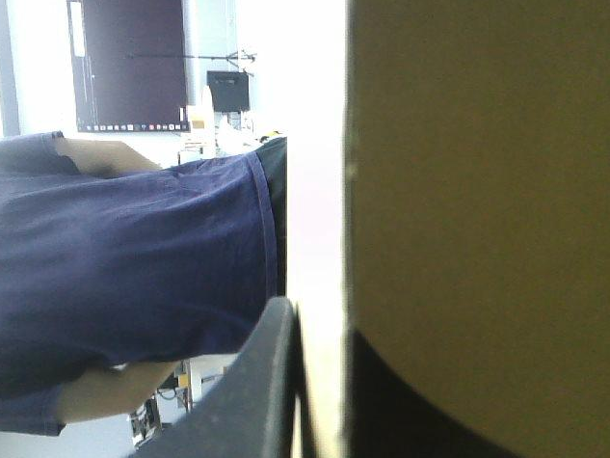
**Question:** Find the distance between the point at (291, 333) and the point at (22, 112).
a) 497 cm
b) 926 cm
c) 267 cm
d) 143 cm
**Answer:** a

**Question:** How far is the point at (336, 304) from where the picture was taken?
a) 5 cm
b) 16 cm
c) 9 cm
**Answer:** c

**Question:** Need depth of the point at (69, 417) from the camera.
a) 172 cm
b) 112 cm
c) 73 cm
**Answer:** c

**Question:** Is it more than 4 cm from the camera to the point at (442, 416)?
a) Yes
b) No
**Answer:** a

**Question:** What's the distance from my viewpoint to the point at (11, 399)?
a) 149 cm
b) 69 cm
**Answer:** b

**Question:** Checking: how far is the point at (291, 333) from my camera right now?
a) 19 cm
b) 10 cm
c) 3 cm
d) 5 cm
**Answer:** b

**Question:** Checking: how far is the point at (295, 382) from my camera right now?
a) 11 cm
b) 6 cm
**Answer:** a

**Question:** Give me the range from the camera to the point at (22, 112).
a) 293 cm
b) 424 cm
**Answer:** b

